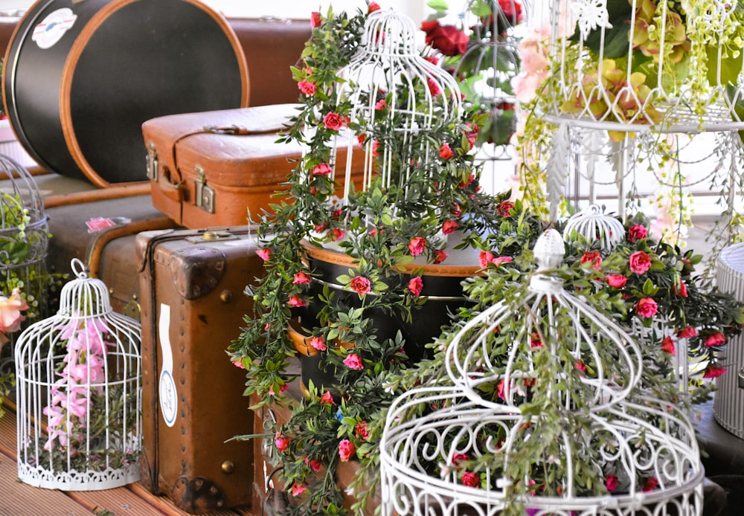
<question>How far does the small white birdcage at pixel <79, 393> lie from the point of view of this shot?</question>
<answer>2.16 metres.</answer>
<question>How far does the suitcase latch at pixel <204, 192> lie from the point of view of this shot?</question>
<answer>2.26 metres.</answer>
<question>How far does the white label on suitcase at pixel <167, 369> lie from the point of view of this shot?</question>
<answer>2.05 metres.</answer>
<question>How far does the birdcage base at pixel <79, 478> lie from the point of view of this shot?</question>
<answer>2.13 metres.</answer>
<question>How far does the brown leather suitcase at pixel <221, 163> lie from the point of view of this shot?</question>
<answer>2.19 metres.</answer>
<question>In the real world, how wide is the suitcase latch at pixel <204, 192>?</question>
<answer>0.03 metres.</answer>
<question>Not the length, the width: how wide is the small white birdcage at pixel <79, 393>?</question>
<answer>0.19 metres.</answer>
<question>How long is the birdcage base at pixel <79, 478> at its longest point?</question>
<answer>0.18 metres.</answer>
